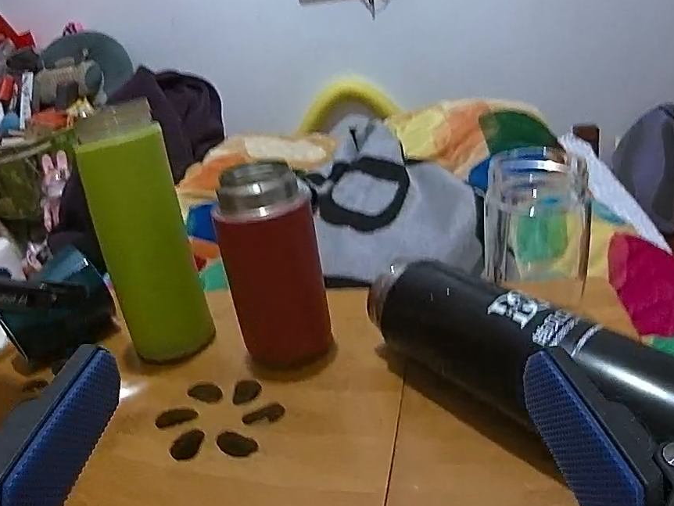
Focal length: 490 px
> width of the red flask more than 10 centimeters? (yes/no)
No.
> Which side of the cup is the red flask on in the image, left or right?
Left.
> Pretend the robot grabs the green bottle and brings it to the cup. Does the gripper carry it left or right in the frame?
Right.
